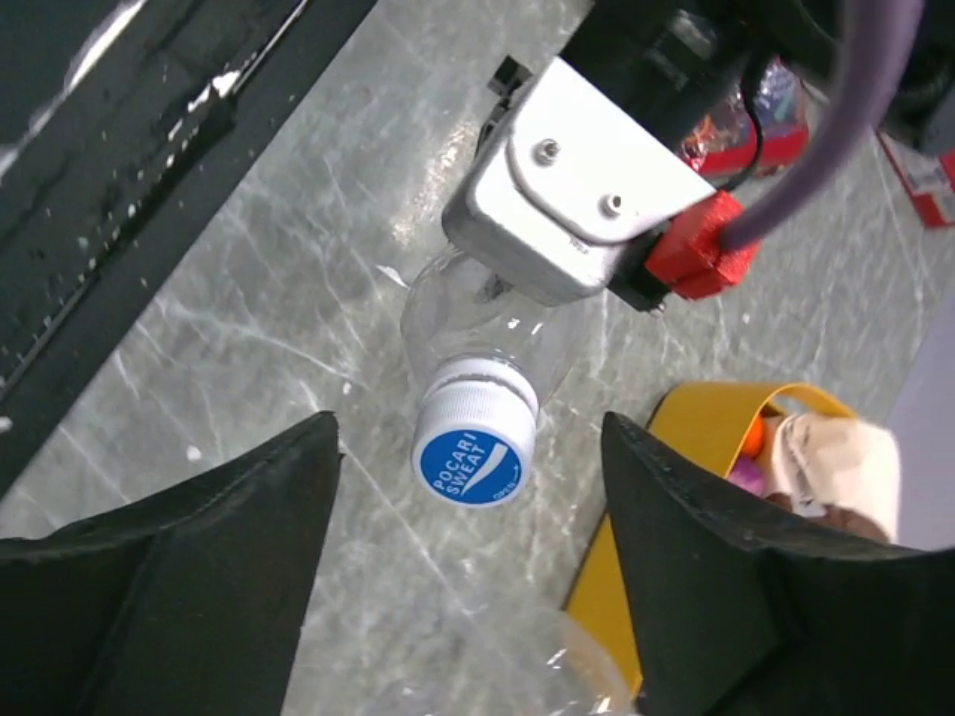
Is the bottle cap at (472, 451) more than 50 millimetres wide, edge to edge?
no
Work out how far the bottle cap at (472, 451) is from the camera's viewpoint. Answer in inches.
about 5 inches
